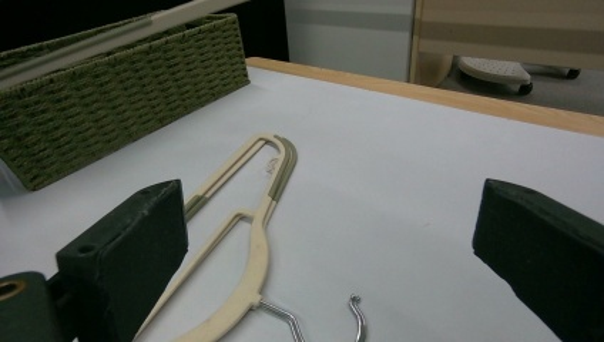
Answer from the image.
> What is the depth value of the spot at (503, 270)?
Roughly 83 millimetres.
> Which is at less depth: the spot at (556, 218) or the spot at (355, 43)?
The spot at (556, 218) sits closer.
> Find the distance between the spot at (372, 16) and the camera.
Its depth is about 1441 millimetres.
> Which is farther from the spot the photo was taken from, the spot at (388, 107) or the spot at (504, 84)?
That's the spot at (504, 84).
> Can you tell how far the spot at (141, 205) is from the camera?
Depth: 73 millimetres.
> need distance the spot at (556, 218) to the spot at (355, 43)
I'd say 1642 millimetres.
